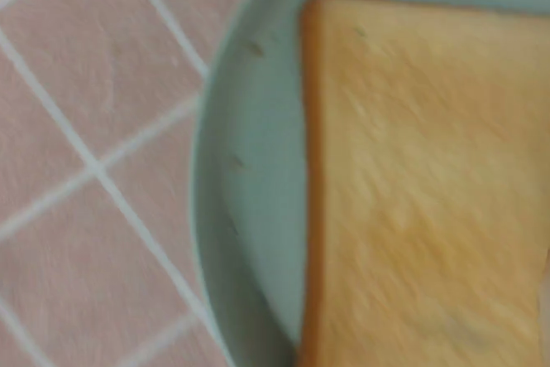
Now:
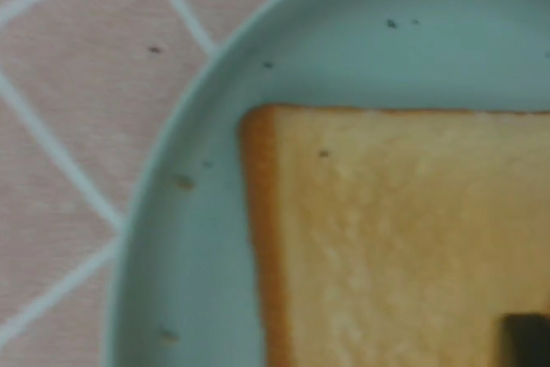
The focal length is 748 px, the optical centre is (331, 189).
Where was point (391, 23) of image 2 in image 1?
out of view
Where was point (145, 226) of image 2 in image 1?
[227, 78]
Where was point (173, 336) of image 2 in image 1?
[243, 162]
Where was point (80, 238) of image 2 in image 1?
[182, 84]
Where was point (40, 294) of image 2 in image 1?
[153, 120]
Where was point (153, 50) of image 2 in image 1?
out of view
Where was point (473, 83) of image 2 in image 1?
out of view
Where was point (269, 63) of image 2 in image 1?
out of view
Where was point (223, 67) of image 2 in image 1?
out of view
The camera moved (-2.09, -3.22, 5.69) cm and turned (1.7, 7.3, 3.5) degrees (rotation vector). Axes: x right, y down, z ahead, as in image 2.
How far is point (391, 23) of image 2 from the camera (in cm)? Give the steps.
Same point in image 1: out of view, so can't triangulate
Depth by eye ~ 19.7 cm
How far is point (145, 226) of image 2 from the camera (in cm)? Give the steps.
Same point in image 1: (227, 78)
Lens distortion: small
With the camera's turn undone = (227, 78) rotated by (-1.7, -7.3, -3.5) degrees = (122, 108)
Parallax in y = 108 - 226 = -118 px
Pixels from centre = 108 - 189 = -81 px
Depth = (focal length * move down - pixels from centre * move ahead) / parallax = (748 * (-3.22) - (-81) * 5.69) / (-118) = (-2408.56 - (-460.89)) / (-118) = -1947.67 / (-118) = 16.5 cm
